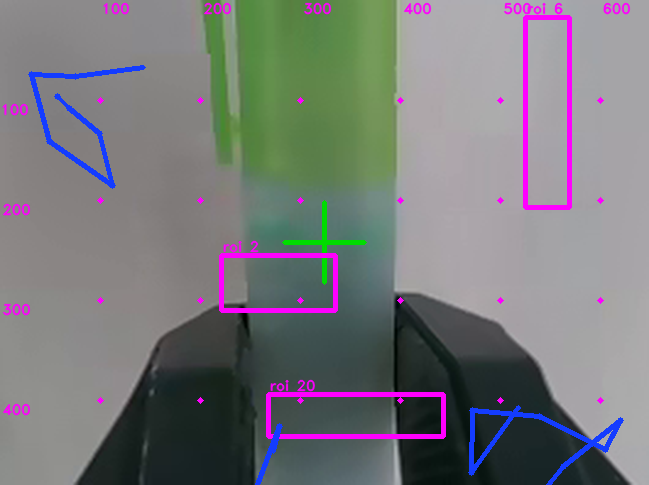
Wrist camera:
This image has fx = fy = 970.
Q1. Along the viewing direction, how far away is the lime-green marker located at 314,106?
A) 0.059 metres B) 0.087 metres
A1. B

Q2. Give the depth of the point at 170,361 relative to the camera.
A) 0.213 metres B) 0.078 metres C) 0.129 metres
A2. B

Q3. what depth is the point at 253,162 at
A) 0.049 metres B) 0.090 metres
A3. B

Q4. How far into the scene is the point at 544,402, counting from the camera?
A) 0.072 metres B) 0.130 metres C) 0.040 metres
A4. A

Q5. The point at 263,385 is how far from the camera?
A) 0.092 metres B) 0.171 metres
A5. A

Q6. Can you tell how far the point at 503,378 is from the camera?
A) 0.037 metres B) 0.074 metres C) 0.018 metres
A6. B

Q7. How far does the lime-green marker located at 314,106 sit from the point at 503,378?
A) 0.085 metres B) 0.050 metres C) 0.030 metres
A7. C

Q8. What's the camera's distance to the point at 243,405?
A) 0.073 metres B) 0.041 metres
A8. A

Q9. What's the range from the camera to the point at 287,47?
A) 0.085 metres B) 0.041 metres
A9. A

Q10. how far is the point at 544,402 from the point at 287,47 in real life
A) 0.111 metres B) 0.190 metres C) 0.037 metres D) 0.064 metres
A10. C

